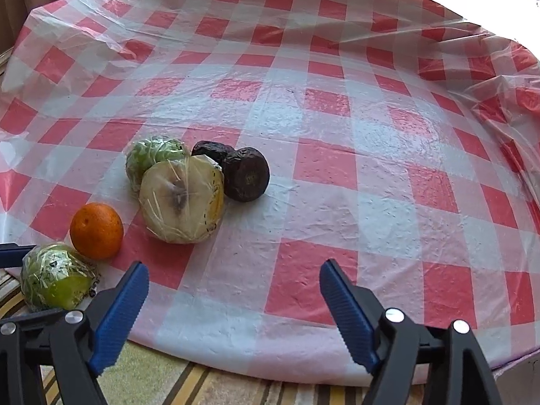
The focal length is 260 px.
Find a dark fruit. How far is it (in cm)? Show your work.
Position in the image: (246, 173)
Opposite edges: (243, 148), (249, 201)
Size in pixels = sqrt((249 - 243)**2 + (201 - 148)**2) = 53 px
Actual size ~ 3.9 cm
Depth = focal length * actual size / size in pixels = 260 * 3.9 / 53 = 19.1 cm
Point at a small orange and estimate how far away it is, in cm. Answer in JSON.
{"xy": [97, 230], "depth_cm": 15.5}
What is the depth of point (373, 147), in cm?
23.3
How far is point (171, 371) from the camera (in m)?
0.12
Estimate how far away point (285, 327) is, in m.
0.14
